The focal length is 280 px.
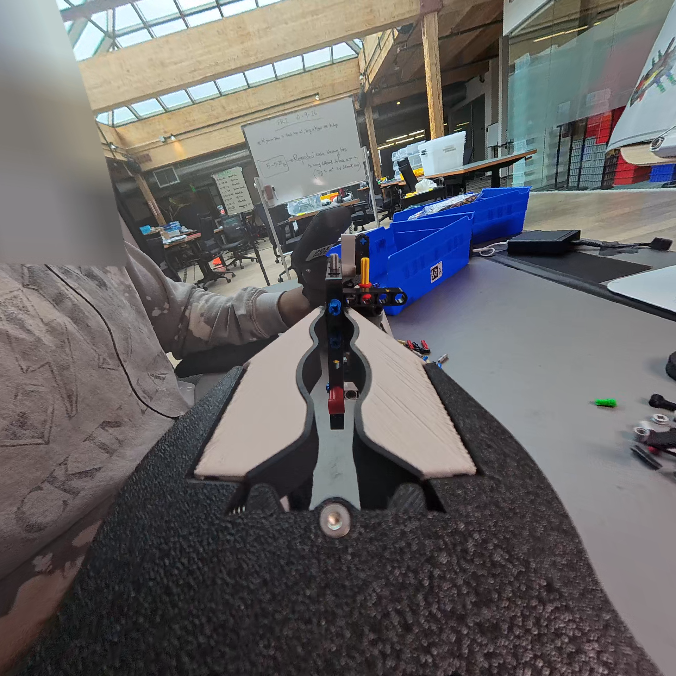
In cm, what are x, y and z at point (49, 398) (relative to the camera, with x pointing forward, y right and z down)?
(22.3, -22.7, 4.8)

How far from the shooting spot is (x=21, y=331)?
0.22 m

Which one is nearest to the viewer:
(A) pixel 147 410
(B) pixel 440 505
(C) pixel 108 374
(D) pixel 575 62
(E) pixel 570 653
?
(E) pixel 570 653

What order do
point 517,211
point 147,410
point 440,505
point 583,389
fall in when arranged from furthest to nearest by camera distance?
1. point 517,211
2. point 147,410
3. point 583,389
4. point 440,505

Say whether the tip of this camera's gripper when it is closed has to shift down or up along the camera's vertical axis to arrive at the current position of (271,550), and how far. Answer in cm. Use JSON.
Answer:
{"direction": "down", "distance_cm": 5.0}

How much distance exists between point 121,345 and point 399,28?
7025 mm

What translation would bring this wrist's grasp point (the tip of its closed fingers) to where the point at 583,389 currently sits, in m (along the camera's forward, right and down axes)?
(0.097, 0.217, 0.060)

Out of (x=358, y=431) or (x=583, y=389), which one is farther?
(x=583, y=389)

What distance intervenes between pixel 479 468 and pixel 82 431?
30.9 centimetres

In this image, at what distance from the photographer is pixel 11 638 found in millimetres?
195

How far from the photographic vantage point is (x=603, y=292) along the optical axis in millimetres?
379

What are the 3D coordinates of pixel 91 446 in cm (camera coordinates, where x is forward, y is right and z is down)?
(24.3, -21.1, 9.3)

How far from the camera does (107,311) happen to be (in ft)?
1.00

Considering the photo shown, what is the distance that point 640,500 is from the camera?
6.67 inches

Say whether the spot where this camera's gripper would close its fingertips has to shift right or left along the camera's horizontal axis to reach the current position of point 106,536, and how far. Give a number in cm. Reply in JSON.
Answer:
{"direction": "left", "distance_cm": 4.3}

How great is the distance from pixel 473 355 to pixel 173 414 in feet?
1.18

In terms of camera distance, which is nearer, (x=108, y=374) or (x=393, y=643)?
(x=393, y=643)

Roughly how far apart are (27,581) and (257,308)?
345 mm

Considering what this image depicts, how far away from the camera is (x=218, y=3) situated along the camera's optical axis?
13.989ft

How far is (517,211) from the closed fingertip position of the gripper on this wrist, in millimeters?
751

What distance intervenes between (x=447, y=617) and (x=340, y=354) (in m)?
0.10

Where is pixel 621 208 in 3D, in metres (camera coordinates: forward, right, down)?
(3.058, 3.054, -1.395)

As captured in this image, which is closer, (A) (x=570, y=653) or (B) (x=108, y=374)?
(A) (x=570, y=653)

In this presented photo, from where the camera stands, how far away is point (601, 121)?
3.81 m

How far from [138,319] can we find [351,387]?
0.28 m

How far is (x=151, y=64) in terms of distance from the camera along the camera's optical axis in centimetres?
412.0

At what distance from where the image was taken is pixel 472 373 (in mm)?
304
